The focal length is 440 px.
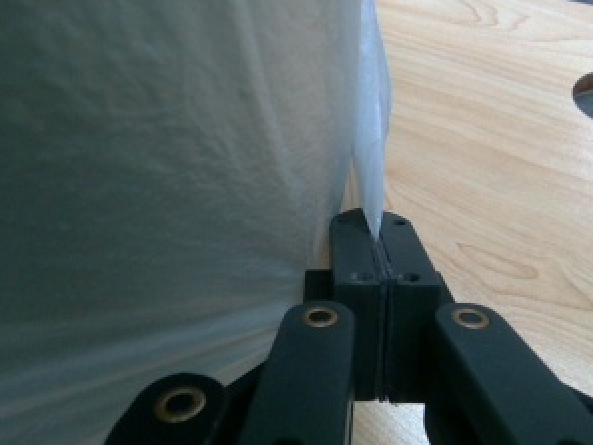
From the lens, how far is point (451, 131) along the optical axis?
23.9 centimetres

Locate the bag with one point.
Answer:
(367, 133)

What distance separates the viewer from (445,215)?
0.210 m

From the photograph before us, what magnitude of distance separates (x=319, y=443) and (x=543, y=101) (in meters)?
0.257

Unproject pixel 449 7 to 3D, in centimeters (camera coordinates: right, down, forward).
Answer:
(11.0, -15.5, 30.4)

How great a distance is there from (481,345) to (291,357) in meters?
0.028

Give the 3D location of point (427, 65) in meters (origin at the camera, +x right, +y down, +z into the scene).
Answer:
(0.085, -0.101, 0.273)

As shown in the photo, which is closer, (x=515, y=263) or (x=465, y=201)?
(x=515, y=263)

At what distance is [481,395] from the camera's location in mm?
53

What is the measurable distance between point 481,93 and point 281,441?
254 millimetres

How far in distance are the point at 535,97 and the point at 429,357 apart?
8.94 inches

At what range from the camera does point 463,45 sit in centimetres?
27.9

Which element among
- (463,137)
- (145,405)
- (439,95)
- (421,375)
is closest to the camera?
(145,405)

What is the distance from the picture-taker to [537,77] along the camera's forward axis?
0.252 metres

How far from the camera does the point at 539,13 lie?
286 mm

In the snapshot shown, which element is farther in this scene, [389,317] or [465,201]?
[465,201]

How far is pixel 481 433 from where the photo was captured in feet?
0.168

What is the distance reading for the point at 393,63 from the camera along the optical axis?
0.917 feet
